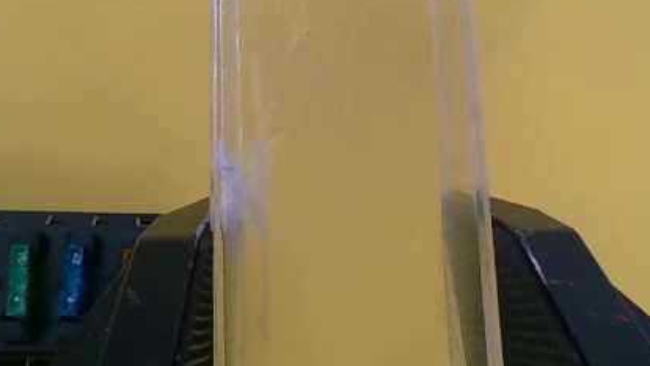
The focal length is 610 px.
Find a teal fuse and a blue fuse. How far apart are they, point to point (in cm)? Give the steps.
Teal fuse: at (18, 305), depth ≈ 16.2 cm
Blue fuse: at (76, 255), depth ≈ 17.1 cm
Gap in the image plane ≈ 1.8 cm
Depth gap = 17.1 − 16.2 = 0.9 cm
Total distance = √(gap in the image plane² + depth gap²) = √(1.8² + 0.9²) = 2.0 cm
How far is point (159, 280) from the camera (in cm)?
6.9
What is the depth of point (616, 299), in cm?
6.6
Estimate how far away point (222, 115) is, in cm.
9.6
